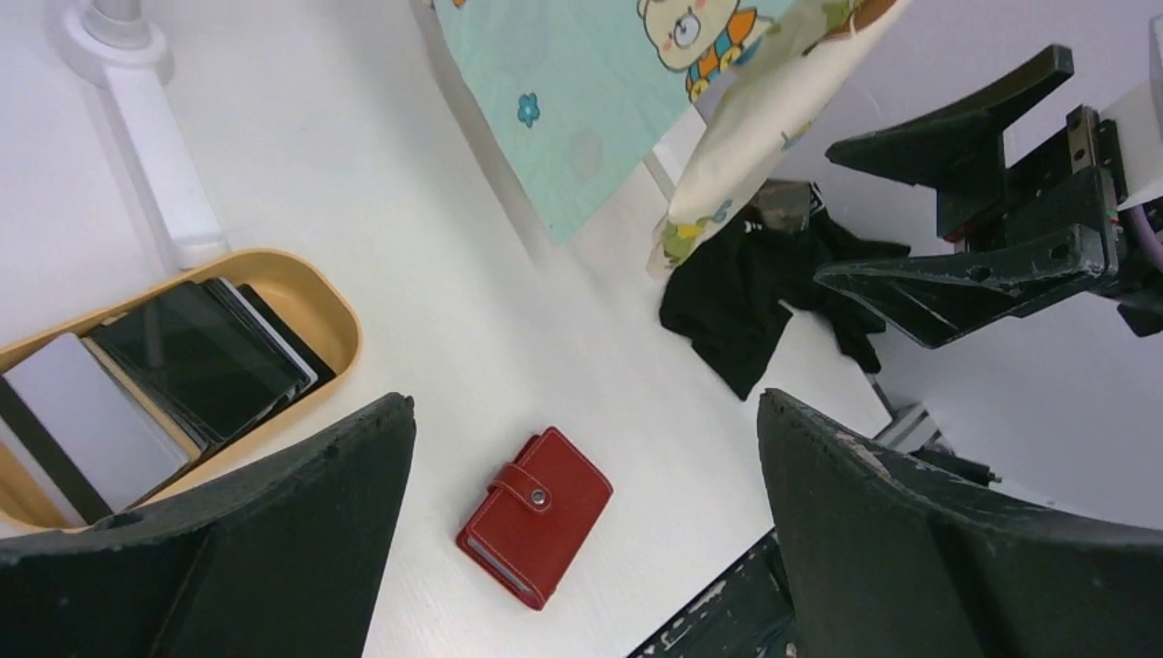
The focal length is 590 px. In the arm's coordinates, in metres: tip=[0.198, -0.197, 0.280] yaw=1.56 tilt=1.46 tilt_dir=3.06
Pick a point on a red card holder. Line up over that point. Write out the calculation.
Red card holder: pixel (523, 535)
Spot straight below the gripper: (356, 574)
Error right in the image ≈ 0.098 m
Error up in the image ≈ 0.030 m
Image right, in the arm's axes = (cos(yaw), sin(yaw)) = (cos(1.56), sin(1.56)) = (0.011, 1.000)
Image up, in the arm's axes = (-sin(yaw), cos(yaw)) = (-1.000, 0.011)
Move = error right * image right + error up * image up = 0.098 * (0.011, 1.000) + 0.030 * (-1.000, 0.011) = (-0.029, 0.098) m
Goal = tip + move = (0.198, -0.197) + (-0.029, 0.098) = (0.169, -0.099) m
Distance to move = sqrt((-0.029)^2 + 0.098^2) = 0.102 m
Lined up before moving (within 0.02 m)? 0.102 >= 0.02, so no
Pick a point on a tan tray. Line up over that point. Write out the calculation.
Tan tray: pixel (288, 281)
Spot straight below the gripper: (356, 574)
Error right in the image ≈ -0.082 m
Error up in the image ≈ 0.172 m
Image right, in the arm's axes = (cos(yaw), sin(yaw)) = (cos(1.56), sin(1.56)) = (0.011, 1.000)
Image up, in the arm's axes = (-sin(yaw), cos(yaw)) = (-1.000, 0.011)
Move = error right * image right + error up * image up = -0.082 * (0.011, 1.000) + 0.172 * (-1.000, 0.011) = (-0.173, -0.080) m
Goal = tip + move = (0.198, -0.197) + (-0.173, -0.080) = (0.025, -0.277) m
Distance to move = sqrt((-0.173)^2 + (-0.080)^2) = 0.191 m
Lined up before moving (within 0.02 m)? 0.191 >= 0.02, so no
